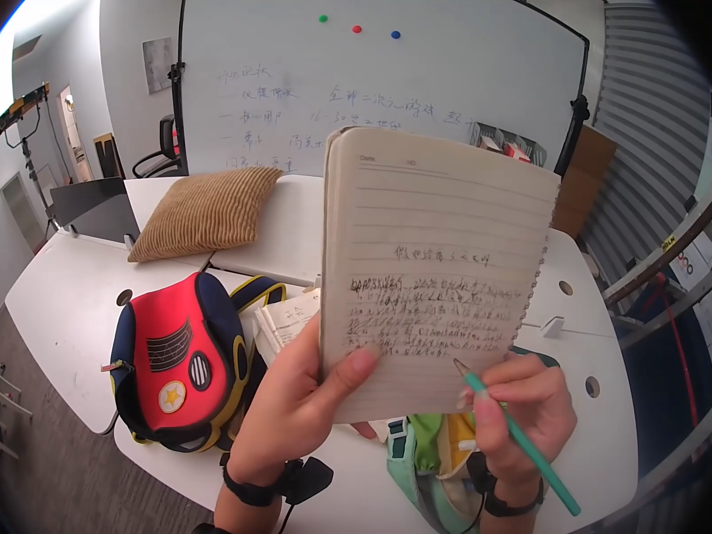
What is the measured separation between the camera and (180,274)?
0.607 metres

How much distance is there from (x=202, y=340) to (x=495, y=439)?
393 mm

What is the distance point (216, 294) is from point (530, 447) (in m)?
0.504

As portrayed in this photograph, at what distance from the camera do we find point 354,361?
0.557 feet

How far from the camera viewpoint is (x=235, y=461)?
5.97 inches

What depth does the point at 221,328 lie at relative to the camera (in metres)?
0.373

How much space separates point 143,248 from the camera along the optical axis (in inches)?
22.41

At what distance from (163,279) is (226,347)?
1.327 ft

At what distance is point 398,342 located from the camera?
0.175 metres

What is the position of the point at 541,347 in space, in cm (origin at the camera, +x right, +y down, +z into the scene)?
(40.9, 16.9, 47.7)

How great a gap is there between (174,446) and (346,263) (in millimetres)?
402

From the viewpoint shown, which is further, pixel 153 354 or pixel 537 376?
pixel 153 354

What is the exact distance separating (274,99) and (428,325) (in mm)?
908

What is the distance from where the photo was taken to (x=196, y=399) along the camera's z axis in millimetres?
328

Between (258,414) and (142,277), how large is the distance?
0.666 meters

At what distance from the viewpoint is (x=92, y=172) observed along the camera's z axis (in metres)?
1.964

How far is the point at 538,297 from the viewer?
1.952ft

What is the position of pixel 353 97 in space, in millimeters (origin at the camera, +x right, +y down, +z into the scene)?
(-1, -535, 742)

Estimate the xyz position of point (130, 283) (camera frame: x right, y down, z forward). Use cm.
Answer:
(-60.6, 3.9, 55.0)
